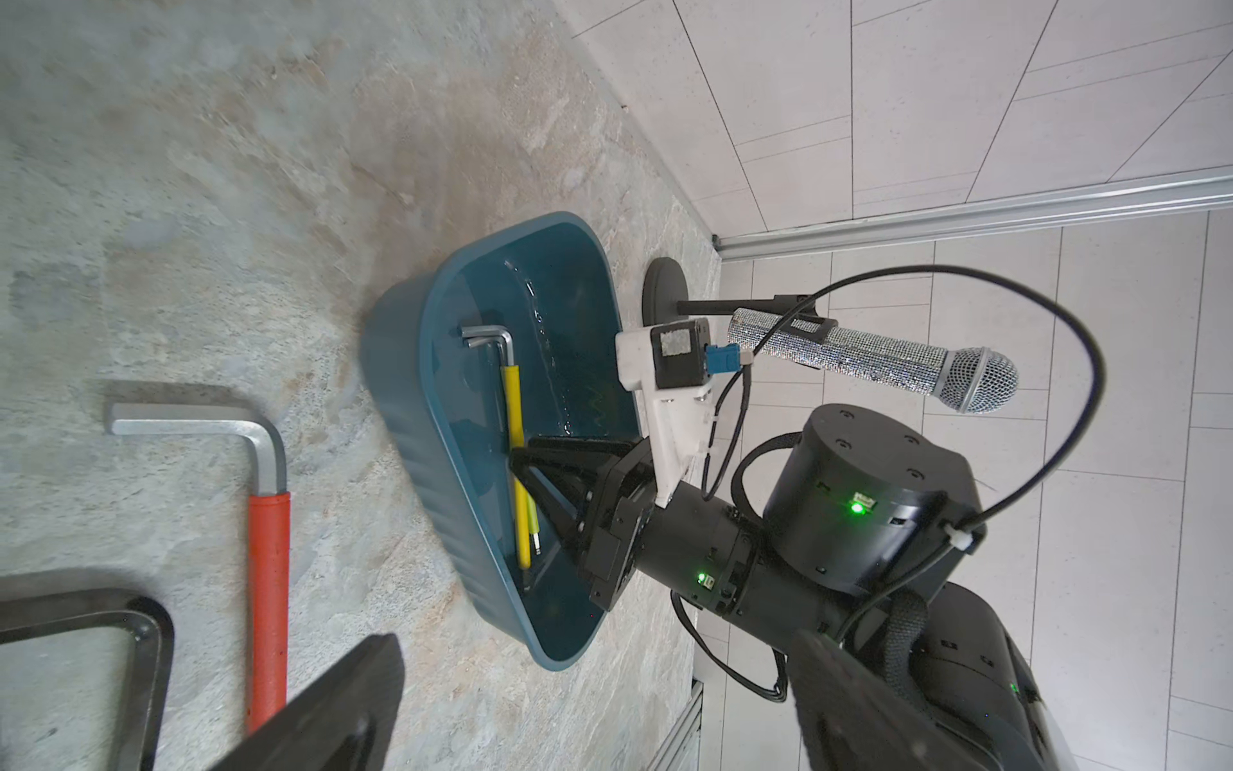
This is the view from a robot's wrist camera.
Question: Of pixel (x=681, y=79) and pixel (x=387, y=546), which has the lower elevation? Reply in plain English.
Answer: The one that's lower is pixel (x=387, y=546).

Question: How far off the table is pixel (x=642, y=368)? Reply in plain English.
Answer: Relative to the table, the height of pixel (x=642, y=368) is 108mm.

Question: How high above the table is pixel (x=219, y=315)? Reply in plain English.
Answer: Measured up from the table, pixel (x=219, y=315) is at 0mm.

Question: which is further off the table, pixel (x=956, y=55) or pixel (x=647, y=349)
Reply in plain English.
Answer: The one that's higher is pixel (x=956, y=55).

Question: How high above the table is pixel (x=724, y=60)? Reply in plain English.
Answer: Measured up from the table, pixel (x=724, y=60) is at 92mm.

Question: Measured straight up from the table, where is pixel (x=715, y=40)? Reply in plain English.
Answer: Measured up from the table, pixel (x=715, y=40) is at 90mm.

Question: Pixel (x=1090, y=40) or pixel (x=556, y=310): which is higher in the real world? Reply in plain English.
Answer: Of pixel (x=1090, y=40) and pixel (x=556, y=310), pixel (x=1090, y=40) is higher.

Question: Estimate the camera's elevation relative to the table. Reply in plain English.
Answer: The lens's height over the table is 208mm.

